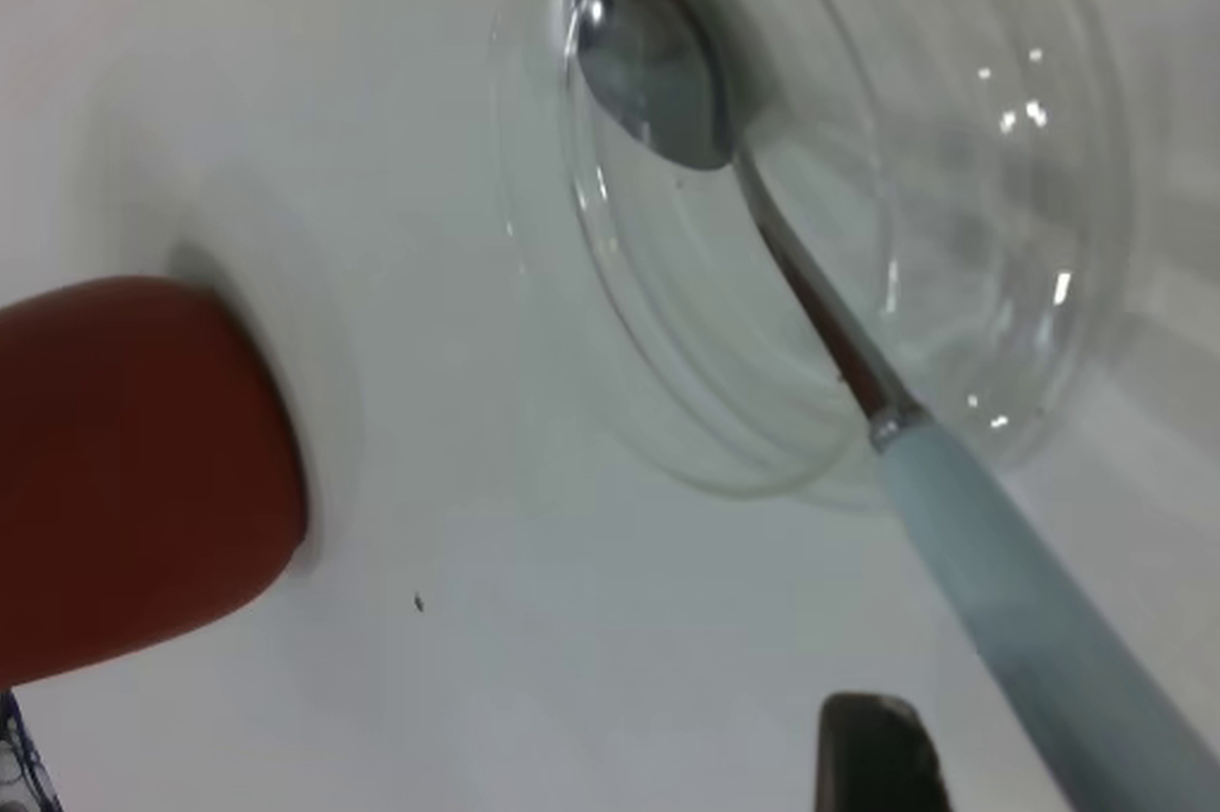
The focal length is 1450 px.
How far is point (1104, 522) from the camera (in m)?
0.17
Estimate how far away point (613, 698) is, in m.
0.28
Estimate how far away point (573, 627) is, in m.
0.28
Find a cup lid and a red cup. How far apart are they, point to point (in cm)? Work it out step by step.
Cup lid: pixel (825, 175), depth ≈ 18.5 cm
Red cup: pixel (84, 470), depth ≈ 33.1 cm
Difference across the image ≈ 15.1 cm
Depth difference = 33.1 - 18.5 = 14.6 cm
Straight-line distance = √(difference across the image² + depth difference²) = √(15.1² + 14.6²) = 21.0 cm
